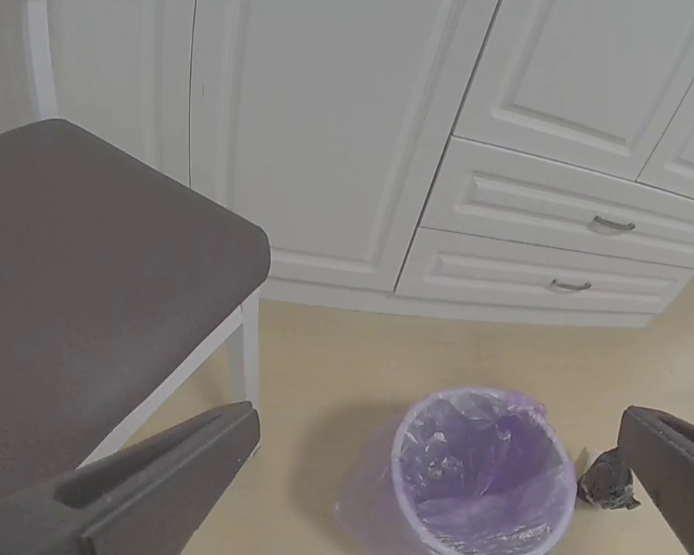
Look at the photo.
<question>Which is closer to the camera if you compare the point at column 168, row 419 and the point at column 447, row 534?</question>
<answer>point at column 447, row 534</answer>
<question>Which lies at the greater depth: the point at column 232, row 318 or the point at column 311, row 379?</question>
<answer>point at column 311, row 379</answer>
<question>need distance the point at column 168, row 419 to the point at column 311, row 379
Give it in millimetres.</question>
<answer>260</answer>
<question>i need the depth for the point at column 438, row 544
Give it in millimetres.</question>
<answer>365</answer>
